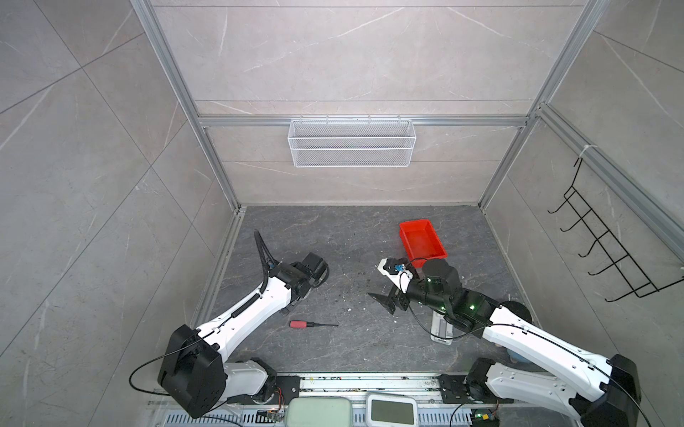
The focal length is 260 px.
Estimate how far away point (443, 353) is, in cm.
82.2
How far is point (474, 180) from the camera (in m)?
1.176
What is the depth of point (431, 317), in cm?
88.5
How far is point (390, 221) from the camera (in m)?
1.175
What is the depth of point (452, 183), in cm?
118.0
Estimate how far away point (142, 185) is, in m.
0.710
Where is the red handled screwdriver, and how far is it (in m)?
(293, 324), 0.858 m
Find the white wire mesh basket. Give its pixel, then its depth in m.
(383, 143), 0.912 m
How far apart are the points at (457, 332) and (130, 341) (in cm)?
94.9
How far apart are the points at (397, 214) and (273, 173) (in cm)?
58.4
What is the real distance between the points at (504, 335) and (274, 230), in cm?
91.7
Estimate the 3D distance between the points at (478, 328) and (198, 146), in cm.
107.9
